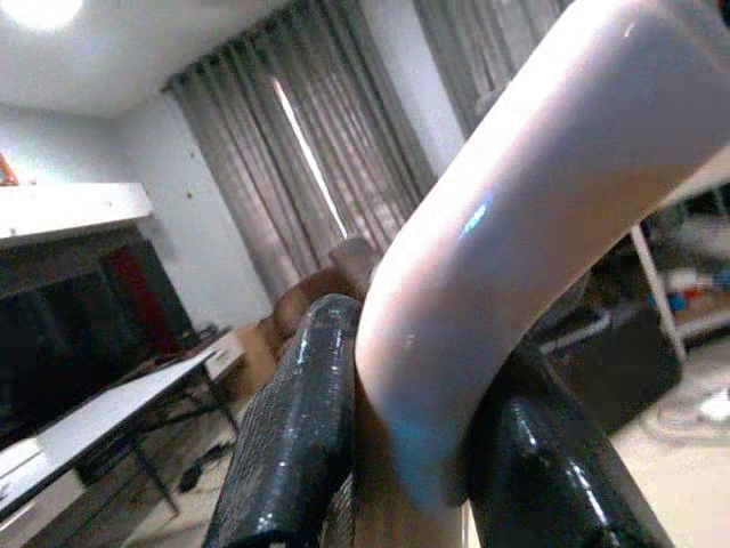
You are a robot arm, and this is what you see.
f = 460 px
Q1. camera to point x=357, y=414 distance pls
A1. about 0.070 metres

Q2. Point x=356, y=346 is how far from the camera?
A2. about 0.074 metres

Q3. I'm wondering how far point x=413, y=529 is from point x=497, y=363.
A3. about 0.032 metres

